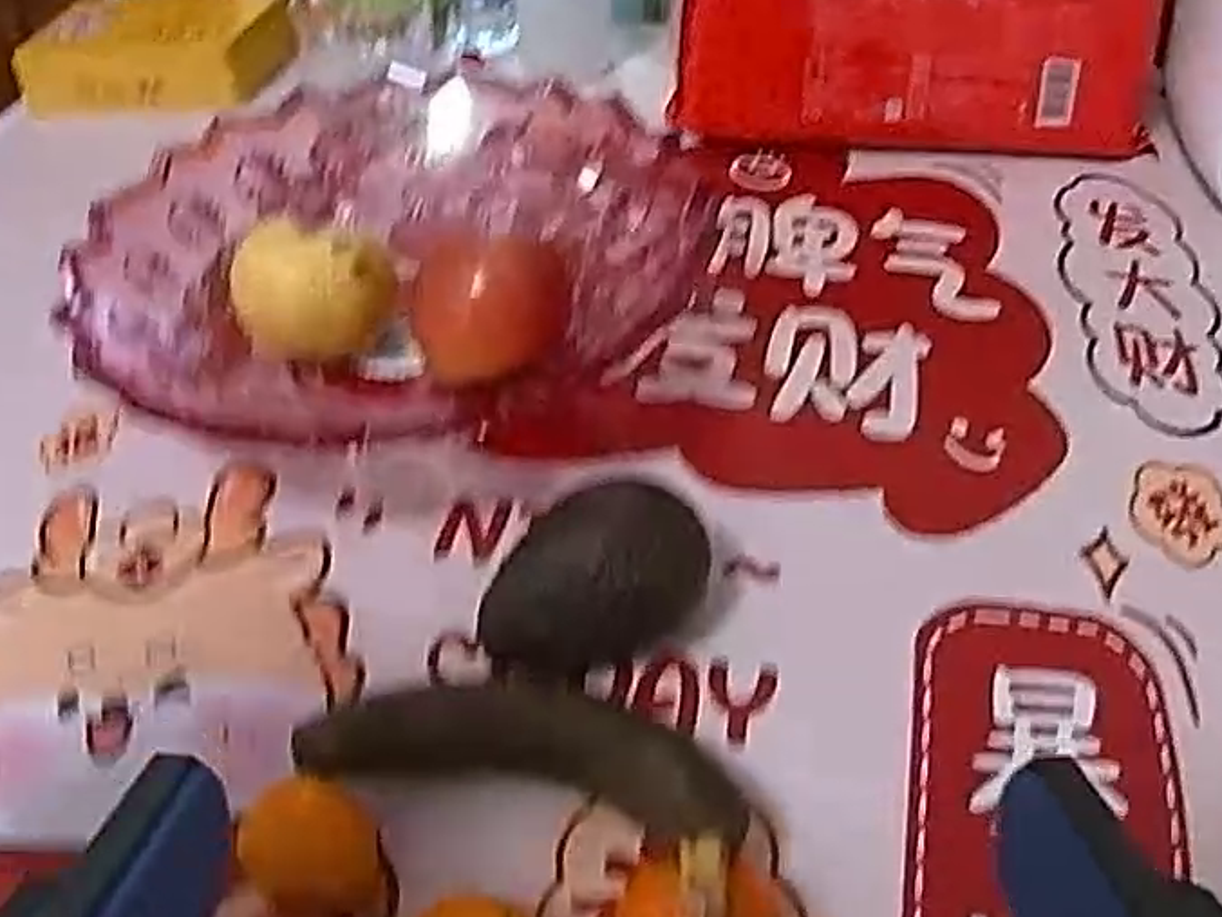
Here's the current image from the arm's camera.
Input: Along the camera axes (x right, y down, z forward), how far is the dark avocado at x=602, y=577 from the camera in each direction? Give signed values in cm.
Output: -0.3, 3.5, 33.8
